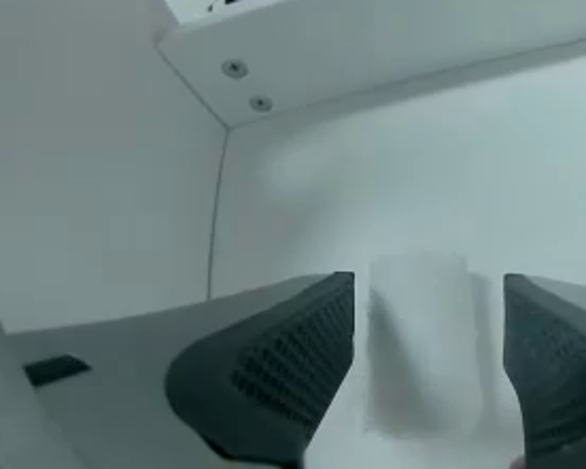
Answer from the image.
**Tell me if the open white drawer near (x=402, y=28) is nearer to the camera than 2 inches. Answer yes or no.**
No

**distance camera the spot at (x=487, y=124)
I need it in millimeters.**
About 146 millimeters

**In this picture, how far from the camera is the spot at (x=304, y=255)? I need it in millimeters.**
About 183 millimeters

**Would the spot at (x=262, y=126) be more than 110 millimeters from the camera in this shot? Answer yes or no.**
Yes

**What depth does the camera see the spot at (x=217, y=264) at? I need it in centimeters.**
About 20.7 centimeters

